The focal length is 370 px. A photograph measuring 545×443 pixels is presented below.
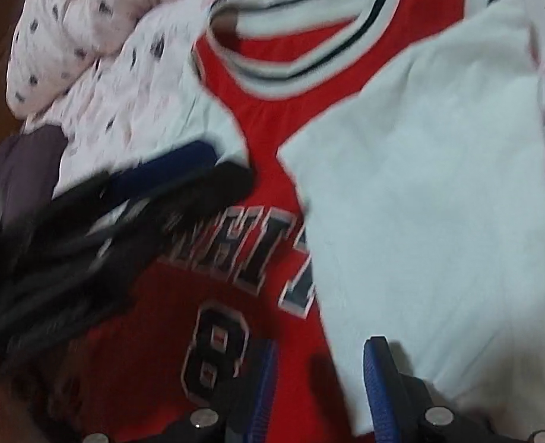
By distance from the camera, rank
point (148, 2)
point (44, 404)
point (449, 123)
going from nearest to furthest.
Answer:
point (449, 123), point (44, 404), point (148, 2)

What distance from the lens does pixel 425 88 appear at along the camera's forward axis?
133 millimetres

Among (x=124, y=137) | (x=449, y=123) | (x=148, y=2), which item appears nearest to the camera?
(x=449, y=123)

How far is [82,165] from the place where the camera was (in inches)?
16.55

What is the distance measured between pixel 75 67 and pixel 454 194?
31.85 inches

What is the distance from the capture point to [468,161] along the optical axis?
4.62 inches

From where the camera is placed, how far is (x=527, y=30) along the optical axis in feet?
0.361

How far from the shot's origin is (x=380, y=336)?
0.112 m

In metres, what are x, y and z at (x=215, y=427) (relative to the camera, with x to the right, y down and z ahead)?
(-0.015, 0.047, 0.075)

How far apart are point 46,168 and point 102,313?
49.6cm

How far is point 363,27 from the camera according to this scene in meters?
0.158

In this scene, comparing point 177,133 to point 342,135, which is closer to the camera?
point 342,135

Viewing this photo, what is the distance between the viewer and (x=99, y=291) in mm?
98

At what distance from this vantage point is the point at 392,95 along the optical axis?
0.470 feet

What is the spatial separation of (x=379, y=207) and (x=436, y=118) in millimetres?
43

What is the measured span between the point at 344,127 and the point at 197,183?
2.78 inches

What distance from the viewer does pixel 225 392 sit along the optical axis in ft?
0.298

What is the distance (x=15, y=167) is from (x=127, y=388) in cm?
46.7

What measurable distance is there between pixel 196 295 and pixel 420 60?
155mm

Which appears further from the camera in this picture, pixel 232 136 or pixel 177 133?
pixel 177 133

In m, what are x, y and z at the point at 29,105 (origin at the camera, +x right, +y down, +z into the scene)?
(-0.662, -0.321, 0.792)

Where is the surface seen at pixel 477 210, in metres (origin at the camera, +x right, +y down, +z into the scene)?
(0.069, -0.005, 0.111)

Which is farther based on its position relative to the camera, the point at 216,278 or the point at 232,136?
the point at 232,136
